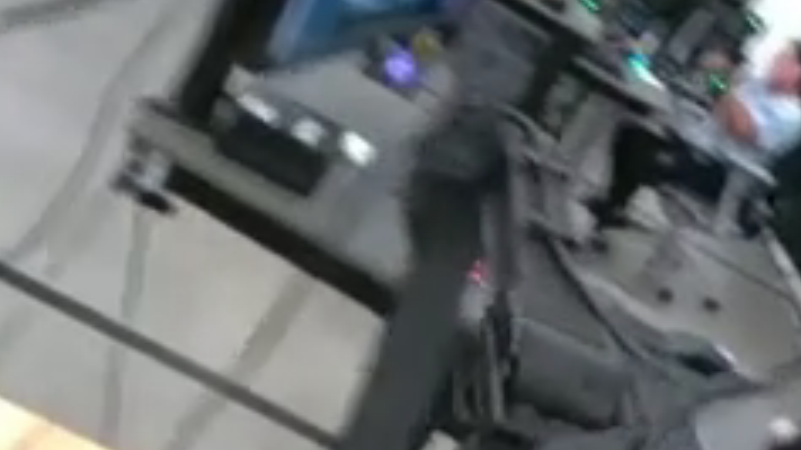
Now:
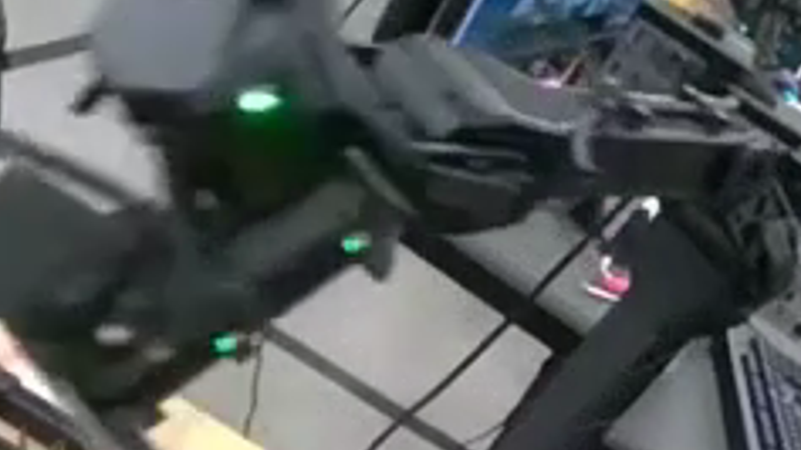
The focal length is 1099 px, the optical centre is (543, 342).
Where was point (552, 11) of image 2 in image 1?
out of view
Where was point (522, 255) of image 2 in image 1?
[373, 241]
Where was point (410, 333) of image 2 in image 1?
[275, 327]
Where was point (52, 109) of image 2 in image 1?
out of view
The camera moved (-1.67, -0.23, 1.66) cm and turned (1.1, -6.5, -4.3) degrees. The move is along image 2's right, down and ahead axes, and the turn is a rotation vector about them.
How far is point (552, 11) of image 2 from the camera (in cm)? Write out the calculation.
In image 1: out of view, so can't triangulate
Estimated depth ≈ 125.7 cm
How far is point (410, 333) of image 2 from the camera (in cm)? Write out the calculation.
In image 1: (275, 327)
Lens distortion: small
With the camera's turn undone = (275, 327) rotated by (-1.1, 6.5, 4.3) degrees = (405, 333)
Parallax in x = 405 - 410 = -5 px, too small to triangulate
Estimated depth ≈ 314.5 cm
